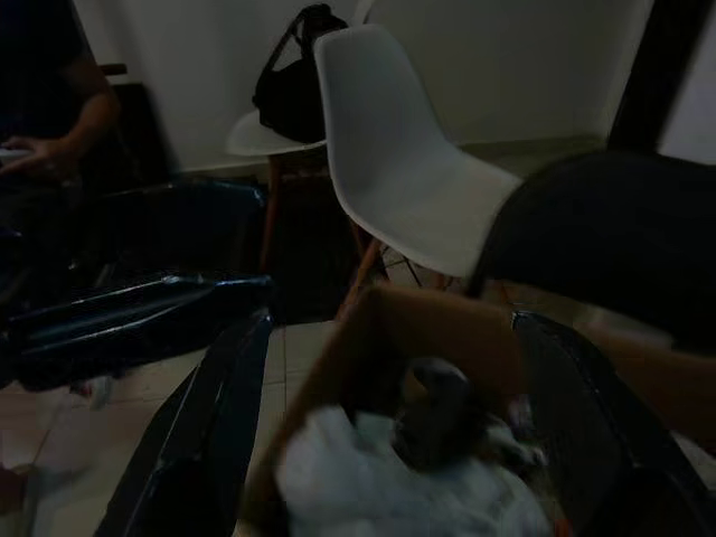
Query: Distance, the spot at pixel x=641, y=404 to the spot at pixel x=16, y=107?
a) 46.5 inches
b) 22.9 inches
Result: a
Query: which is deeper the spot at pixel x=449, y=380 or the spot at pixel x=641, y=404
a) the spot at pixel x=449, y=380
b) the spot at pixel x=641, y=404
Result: a
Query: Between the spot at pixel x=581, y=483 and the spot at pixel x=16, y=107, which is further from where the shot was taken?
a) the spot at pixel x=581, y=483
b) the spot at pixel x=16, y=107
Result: b
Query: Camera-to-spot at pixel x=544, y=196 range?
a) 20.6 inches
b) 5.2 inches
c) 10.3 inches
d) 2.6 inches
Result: a
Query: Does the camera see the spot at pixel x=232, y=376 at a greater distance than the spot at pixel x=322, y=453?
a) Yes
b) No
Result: b
